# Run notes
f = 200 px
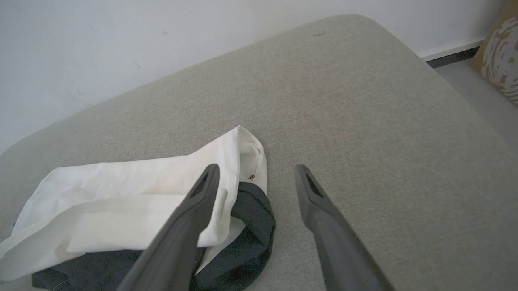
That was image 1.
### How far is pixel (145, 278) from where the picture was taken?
5.4 centimeters

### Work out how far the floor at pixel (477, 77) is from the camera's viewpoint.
60.1 centimeters

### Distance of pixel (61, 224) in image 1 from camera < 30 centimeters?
yes

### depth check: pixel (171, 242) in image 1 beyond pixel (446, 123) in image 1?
no

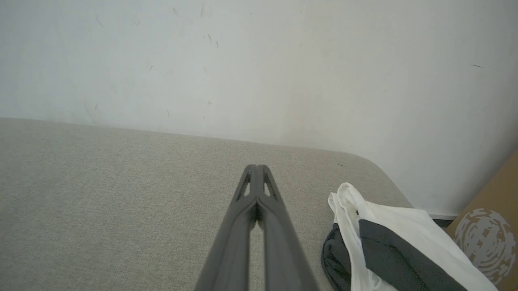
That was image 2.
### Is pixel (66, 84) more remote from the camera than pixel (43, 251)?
yes

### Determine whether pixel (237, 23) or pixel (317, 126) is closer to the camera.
pixel (237, 23)

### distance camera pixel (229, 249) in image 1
17.7 centimeters

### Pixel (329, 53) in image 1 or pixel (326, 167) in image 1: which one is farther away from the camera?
pixel (329, 53) in image 1

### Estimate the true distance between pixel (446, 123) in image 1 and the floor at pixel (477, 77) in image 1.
67.4 centimeters

